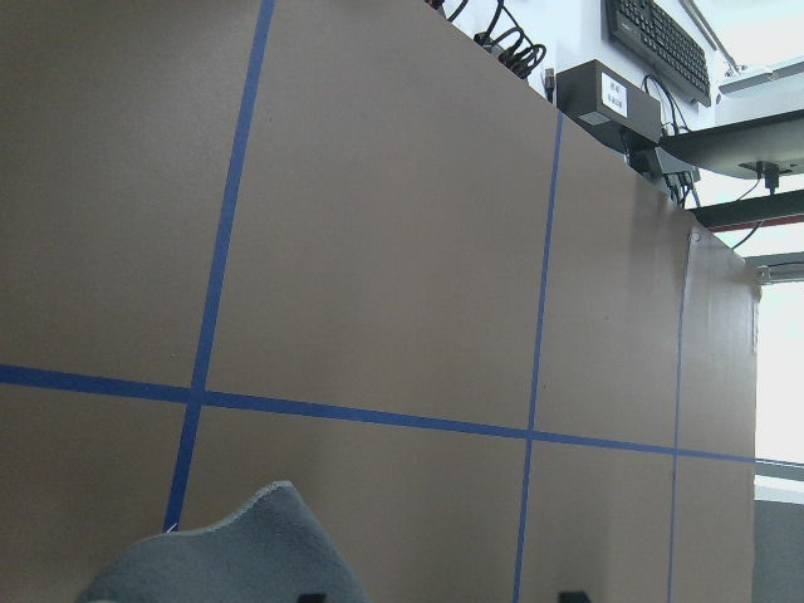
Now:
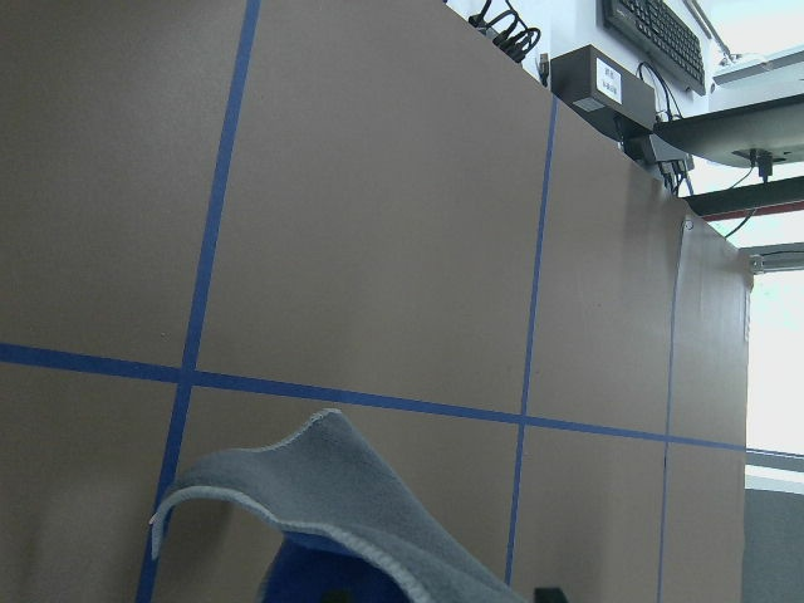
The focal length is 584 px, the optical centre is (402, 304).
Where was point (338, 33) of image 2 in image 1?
[345, 54]
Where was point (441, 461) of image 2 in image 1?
[449, 478]
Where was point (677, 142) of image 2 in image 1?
[683, 155]
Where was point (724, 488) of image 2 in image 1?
[733, 500]
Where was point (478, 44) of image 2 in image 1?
[483, 62]
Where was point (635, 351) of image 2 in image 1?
[642, 364]
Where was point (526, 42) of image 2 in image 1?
[532, 58]
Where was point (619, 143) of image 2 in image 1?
[625, 156]
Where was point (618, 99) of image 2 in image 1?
[624, 113]
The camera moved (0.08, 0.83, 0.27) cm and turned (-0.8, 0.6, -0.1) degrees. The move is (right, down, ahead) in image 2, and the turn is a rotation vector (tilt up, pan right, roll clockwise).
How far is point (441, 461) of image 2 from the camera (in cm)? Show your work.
In image 1: (449, 478)
Lens distortion: small
Without the rotation = (449, 478) rotated by (0.8, -0.6, 0.1) degrees = (442, 469)
Disparity in y = 469 - 461 = 8 px, too small to triangulate
Estimated depth ≈ 55.9 cm
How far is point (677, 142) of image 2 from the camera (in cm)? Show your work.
In image 1: (683, 155)
Lens distortion: small
Without the rotation = (683, 155) rotated by (0.8, -0.6, 0.1) degrees = (677, 148)
Disparity in y = 148 - 142 = 6 px, too small to triangulate
Estimated depth ≈ 92.6 cm
